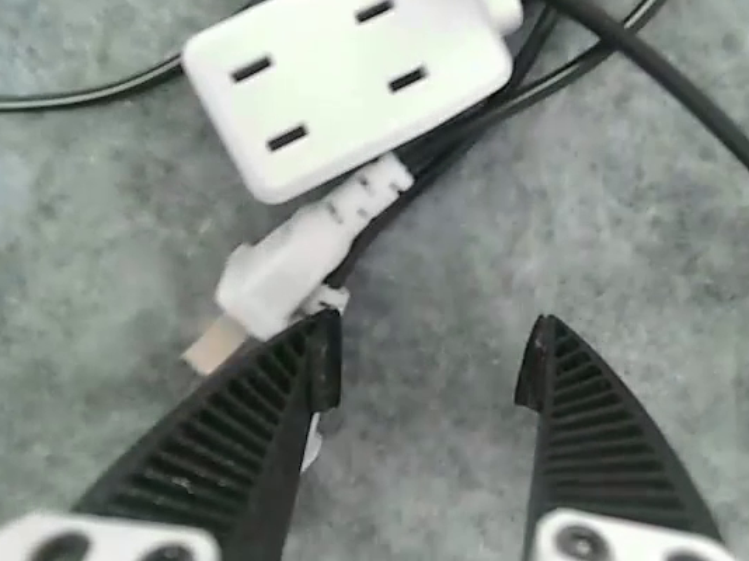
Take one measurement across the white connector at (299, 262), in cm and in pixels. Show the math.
Physical size ~ 3.9 cm
Edge pixels: (225, 312), (398, 197)
Size in the image = sqrt((398 - 225)**2 + (312 - 197)**2) = 208 px
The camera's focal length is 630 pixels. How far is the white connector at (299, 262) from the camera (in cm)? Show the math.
Depth = focal length * physical size / size in the image = 630 * 3.9 / 208 = 11.8 cm
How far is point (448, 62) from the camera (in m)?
0.10
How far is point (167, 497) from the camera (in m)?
0.08
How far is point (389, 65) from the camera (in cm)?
10.2
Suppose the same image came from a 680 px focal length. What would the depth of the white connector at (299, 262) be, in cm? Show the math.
Depth = focal length * physical size / size in the image = 680 * 3.9 / 208 = 12.8 cm
